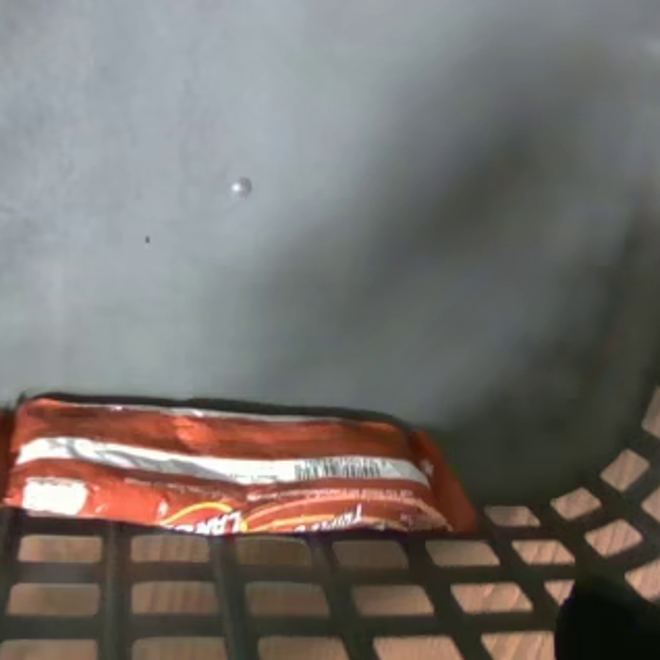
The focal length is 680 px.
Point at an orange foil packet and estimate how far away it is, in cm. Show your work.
Location: (187, 468)
Endpoints: (222, 533), (233, 411)
Size in the image = √((233 - 222)² + (533 - 411)²) = 122 px
Physical size ≈ 4.7 cm
Distance from the camera = focal length × physical size / size in the image = 680 × 4.7 / 122 = 26.2 cm
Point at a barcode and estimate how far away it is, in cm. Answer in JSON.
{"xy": [320, 468], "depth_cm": 24.7}
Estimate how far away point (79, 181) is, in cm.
23.6
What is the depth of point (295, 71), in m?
0.233
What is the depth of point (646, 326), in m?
0.280
